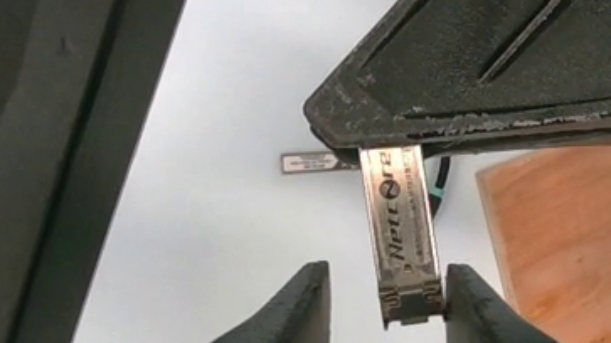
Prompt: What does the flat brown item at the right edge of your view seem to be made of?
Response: It seems to be made of wood.

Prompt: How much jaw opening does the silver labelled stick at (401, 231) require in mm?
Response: 14 millimetres

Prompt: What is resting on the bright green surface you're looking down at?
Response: The surface is white, not green.

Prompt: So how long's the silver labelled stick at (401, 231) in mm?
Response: 39 millimetres

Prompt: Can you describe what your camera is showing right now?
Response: I see a silver stick-like module with printed lettering sticking out from under a scuffed black part, above a white surface with another labelled metal piece and a wooden-looking item, and dark gripper fingers at the bottom.

